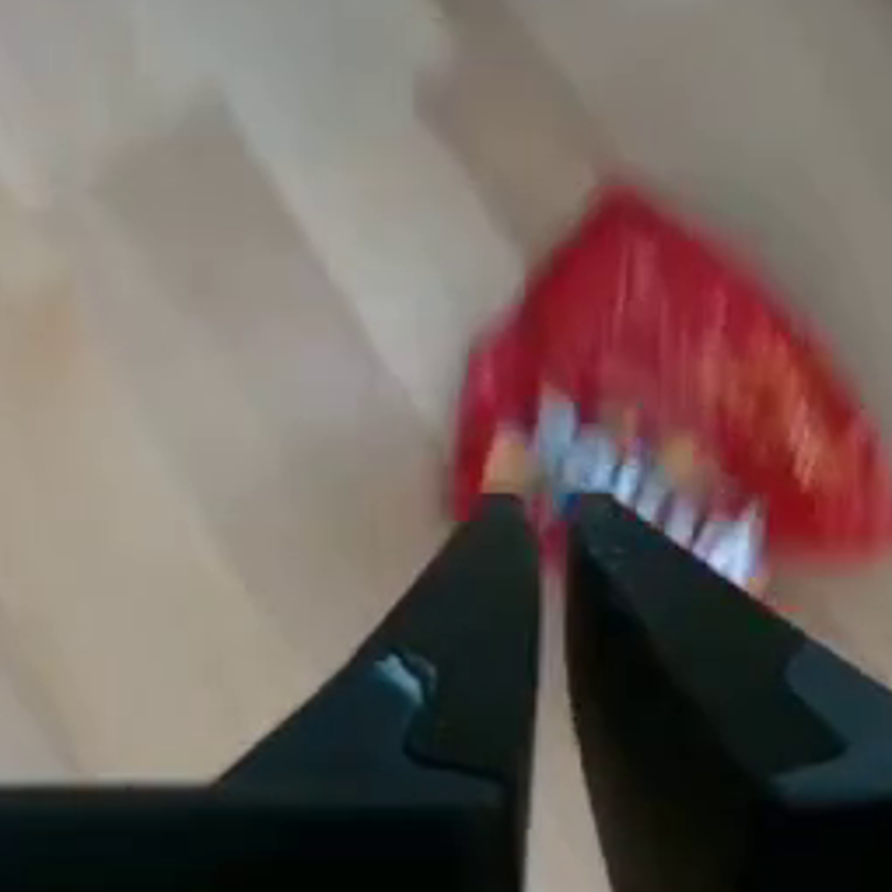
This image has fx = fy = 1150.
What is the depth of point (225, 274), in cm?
21.4
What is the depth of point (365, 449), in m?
0.212
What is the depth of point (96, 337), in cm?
21.5
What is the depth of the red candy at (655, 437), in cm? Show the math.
Physical span: about 7.0 cm
Edges: (506, 314), (811, 566)
Apparent span = sqrt((811 - 506)^2 + (566 - 314)^2) = 396 px
Distance from the camera = focal length * physical span / apparent span = 1150 * 7.0 / 396 = 20.3 cm
